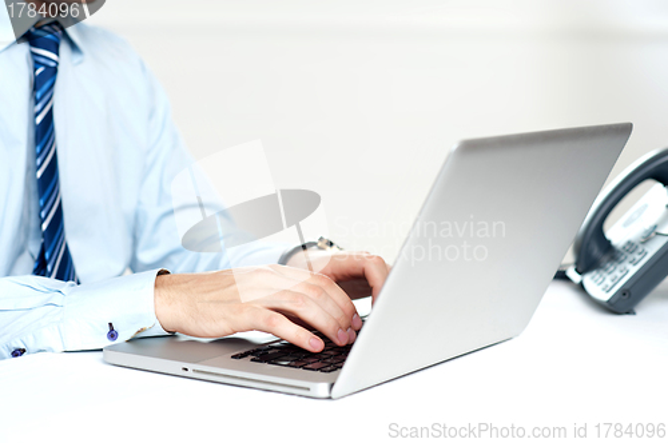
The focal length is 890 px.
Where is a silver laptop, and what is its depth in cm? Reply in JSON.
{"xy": [433, 271], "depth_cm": 70.8}
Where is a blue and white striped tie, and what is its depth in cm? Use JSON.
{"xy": [48, 156], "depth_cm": 107.2}
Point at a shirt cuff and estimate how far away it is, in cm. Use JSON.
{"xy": [110, 311], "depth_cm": 87.4}
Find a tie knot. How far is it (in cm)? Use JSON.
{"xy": [46, 43], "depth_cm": 110.1}
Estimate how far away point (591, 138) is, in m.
0.757
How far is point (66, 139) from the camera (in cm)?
114.2
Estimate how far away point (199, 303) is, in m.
0.855
